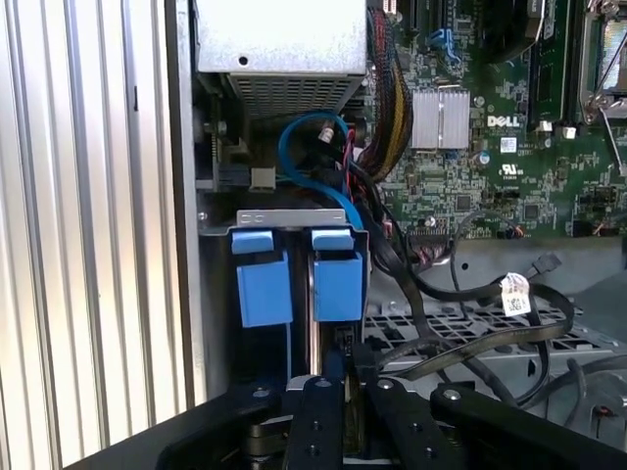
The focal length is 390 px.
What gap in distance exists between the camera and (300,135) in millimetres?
229

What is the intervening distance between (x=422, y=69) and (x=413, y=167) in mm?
73

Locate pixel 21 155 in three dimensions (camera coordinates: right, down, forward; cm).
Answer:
(-22.1, -6.4, 28.8)

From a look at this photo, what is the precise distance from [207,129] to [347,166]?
2.98 inches

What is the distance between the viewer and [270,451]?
10.0cm

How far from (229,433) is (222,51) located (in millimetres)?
124

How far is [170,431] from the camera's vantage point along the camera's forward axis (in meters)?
0.088

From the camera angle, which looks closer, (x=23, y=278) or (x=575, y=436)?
(x=575, y=436)

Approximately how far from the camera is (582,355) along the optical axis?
0.236 meters

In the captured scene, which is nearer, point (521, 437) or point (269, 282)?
point (521, 437)

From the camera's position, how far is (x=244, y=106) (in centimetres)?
18.4

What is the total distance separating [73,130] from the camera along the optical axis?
29.0cm

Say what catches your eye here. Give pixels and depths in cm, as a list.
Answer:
- disk (338, 289): 16.2 cm

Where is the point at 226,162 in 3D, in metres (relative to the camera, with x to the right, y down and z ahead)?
(-0.039, -0.035, 0.174)

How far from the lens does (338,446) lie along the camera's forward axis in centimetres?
8.0

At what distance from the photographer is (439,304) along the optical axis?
32.3 cm

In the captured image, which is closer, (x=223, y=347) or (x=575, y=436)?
(x=575, y=436)

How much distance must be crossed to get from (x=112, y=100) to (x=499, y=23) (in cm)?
27.8
